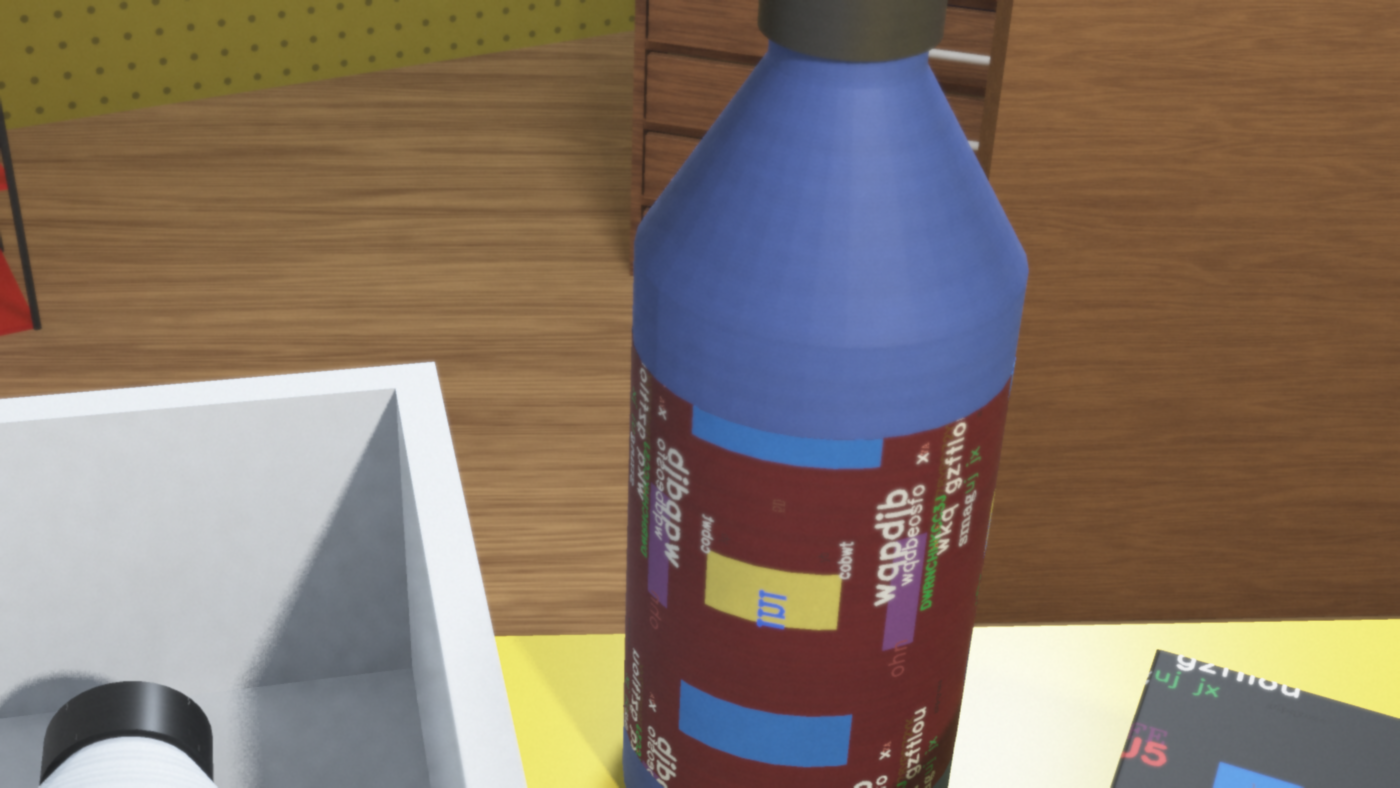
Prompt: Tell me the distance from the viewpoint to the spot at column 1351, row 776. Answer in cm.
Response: 28

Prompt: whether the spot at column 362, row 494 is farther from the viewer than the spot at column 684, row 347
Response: Yes

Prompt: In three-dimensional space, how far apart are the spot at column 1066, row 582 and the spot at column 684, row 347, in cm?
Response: 151

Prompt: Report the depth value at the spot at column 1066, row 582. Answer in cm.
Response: 174

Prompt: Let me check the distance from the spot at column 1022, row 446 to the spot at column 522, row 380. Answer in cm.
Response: 70

